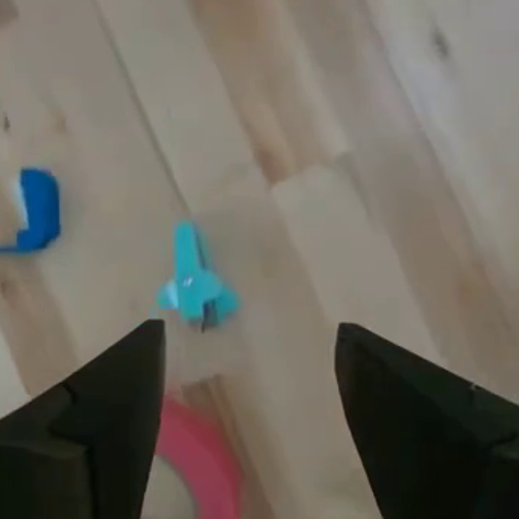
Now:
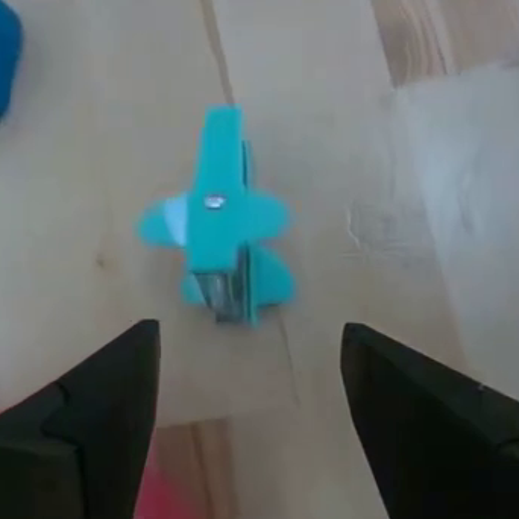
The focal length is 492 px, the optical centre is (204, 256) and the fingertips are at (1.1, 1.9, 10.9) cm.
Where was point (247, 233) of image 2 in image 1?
[206, 296]
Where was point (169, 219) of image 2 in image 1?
[168, 296]
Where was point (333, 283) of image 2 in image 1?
[260, 298]
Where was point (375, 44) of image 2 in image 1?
[254, 163]
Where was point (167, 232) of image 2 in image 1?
[169, 303]
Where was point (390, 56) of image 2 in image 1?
[264, 169]
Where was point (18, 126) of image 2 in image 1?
[71, 245]
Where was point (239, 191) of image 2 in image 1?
[198, 273]
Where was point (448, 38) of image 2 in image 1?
[290, 154]
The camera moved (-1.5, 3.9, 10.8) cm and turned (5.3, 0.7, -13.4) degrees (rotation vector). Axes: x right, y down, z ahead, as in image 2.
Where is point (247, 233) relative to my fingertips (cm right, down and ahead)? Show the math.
In image 1: (206, 296)
Lens distortion: small
With the camera's turn undone = (206, 296) rotated by (-5.3, -0.7, 13.4) degrees = (185, 341)
Disparity in y = 341 − 233 = 108 px
Pixels from centre = 341 − 256 = 85 px
Depth = (focal length × move down − pixels from centre × move ahead) ÷ disparity = (492 × 3.9 − 85 × 10.8) ÷ 108 = (1918.8 − 918) ÷ 108 = 1000.8 ÷ 108 = 9.3 cm
Right of the camera = (x − centre x) × depth ÷ focal length = (247 − 204) × 9.3 ÷ 492 = 0.8 cm
Down from the camera = (y − centre y) × depth ÷ focal length = (233 − 256) × 9.3 ÷ 492 = -0.4 cm
From the fingertips = (right, down, depth) − fingertips = (0.8, -0.4, 9.3) − (1.1, 1.9, 10.9) = (-0.3, -2.3, -1.6) cm
Between the fingers? no
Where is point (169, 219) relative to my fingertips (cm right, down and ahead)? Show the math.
In image 1: (168, 296)
Lens distortion: small
With the camera's turn undone = (168, 296) rotated by (-5.3, -0.7, 13.4) degrees = (148, 332)
Disparity in y = 332 − 219 = 113 px
Pixels from centre = 332 − 256 = 76 px
Depth = (focal length × move down − pixels from centre × move ahead) ÷ disparity = (492 × 3.9 − 76 × 10.8) ÷ 113 = (1918.8 − 820.8) ÷ 113 = 1098 ÷ 113 = 9.7 cm
Right of the camera = (x − centre x) × depth ÷ focal length = (169 − 204) × 9.7 ÷ 492 = -0.7 cm
Down from the camera = (y − centre y) × depth ÷ focal length = (219 − 256) × 9.7 ÷ 492 = -0.7 cm
From the fingertips = (right, down, depth) − fingertips = (-0.7, -0.7, 9.7) − (1.1, 1.9, 10.9) = (-1.8, -2.6, -1.2) cm
Between the fingers? no
